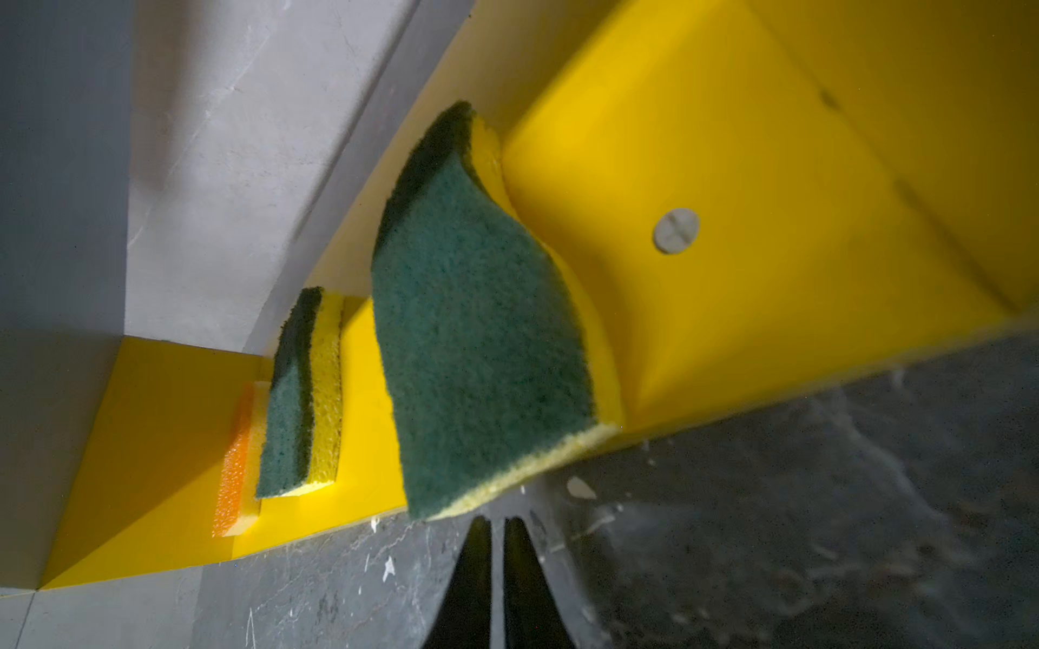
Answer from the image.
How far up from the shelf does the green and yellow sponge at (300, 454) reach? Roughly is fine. 2 cm.
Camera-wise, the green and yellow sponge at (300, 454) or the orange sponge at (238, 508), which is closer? The green and yellow sponge.
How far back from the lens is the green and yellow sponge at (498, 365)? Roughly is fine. 8 cm.
